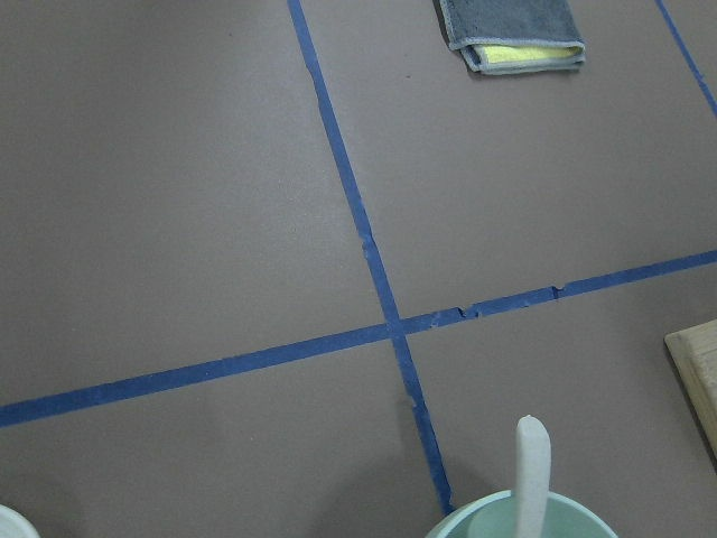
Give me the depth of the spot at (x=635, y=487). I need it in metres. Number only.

0.34

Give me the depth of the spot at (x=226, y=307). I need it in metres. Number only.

0.29

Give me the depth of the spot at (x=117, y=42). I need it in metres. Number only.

0.33

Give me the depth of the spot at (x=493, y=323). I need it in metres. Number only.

0.34

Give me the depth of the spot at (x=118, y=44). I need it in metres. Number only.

0.33

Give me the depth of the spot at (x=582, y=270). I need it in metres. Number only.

0.38

